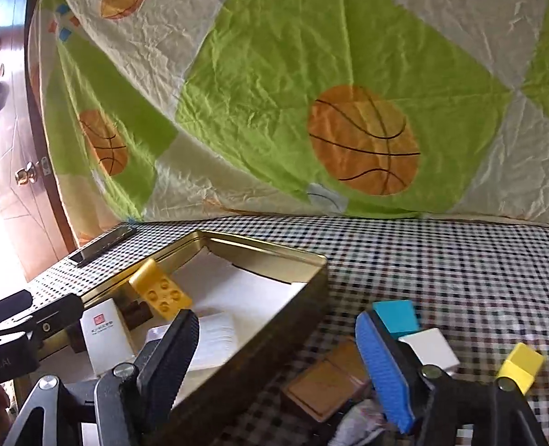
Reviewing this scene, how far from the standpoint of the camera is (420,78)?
303mm

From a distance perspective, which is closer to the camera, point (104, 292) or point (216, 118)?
point (104, 292)

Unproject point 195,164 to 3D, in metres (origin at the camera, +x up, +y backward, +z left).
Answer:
(0.107, -0.495, 0.144)

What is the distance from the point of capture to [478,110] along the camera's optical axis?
288 mm

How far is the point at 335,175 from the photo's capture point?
0.40 meters

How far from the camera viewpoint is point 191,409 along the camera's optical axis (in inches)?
5.16

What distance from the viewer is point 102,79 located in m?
0.46

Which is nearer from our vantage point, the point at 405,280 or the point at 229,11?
the point at 405,280

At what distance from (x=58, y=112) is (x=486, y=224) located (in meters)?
0.94

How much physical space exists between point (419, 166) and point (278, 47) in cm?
25.8

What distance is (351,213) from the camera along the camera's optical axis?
0.44 meters

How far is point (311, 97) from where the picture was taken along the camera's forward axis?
364 mm

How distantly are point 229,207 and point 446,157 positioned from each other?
1.235 ft

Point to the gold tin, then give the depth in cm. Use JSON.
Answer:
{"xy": [273, 328], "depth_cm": 18.7}

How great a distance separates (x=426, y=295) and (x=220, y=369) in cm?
21.6

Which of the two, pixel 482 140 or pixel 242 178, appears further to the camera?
pixel 242 178

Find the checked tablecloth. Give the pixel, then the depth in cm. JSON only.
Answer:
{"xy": [479, 273], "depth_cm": 25.9}

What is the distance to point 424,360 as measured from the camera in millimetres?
149

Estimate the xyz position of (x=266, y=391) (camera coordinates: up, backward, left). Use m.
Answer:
(-0.125, -0.183, 0.006)
